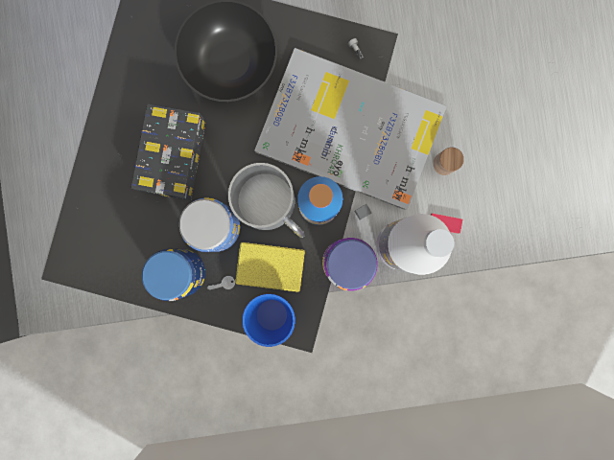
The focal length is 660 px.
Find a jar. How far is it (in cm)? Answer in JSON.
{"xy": [350, 264], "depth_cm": 85.3}
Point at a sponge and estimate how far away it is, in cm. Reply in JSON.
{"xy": [270, 266], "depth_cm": 97.0}
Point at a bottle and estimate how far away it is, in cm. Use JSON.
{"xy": [415, 244], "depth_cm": 77.1}
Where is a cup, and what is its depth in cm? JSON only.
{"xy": [269, 320], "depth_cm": 100.0}
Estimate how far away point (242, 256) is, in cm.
97.0
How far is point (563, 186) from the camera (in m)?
1.01
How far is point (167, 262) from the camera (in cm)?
89.2
